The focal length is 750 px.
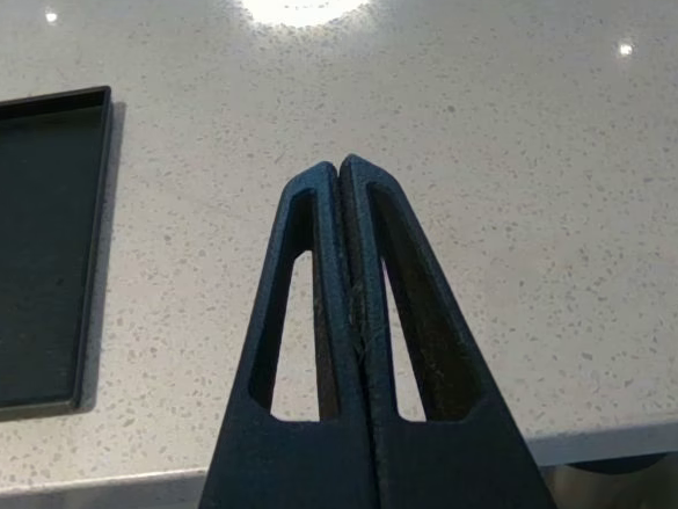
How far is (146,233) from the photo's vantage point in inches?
17.33

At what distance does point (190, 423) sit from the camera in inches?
14.34

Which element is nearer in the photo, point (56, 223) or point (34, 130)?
point (56, 223)

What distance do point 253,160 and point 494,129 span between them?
0.509ft

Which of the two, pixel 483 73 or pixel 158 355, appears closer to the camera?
pixel 158 355

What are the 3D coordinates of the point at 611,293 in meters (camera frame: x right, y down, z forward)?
(0.140, 0.021, 0.398)

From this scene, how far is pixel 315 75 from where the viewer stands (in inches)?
20.50

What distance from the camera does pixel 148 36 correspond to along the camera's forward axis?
0.564 meters

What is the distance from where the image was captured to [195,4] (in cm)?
58.7

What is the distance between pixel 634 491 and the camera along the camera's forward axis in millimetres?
951

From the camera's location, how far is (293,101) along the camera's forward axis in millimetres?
506

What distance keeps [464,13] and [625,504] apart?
0.714 meters

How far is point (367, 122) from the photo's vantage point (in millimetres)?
488

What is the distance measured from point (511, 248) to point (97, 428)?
0.240 m

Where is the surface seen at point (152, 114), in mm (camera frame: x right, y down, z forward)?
(-133, -98, 507)

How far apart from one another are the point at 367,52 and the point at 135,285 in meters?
0.244

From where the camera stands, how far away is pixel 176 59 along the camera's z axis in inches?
21.37

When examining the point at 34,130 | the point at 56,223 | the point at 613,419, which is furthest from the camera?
the point at 34,130

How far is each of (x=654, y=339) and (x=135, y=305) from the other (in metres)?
0.272

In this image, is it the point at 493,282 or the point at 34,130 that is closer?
the point at 493,282

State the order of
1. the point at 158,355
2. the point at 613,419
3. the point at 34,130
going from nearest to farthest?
the point at 613,419
the point at 158,355
the point at 34,130

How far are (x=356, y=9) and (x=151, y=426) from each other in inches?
14.03

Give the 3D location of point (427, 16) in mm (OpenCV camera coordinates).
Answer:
(64, -178, 555)
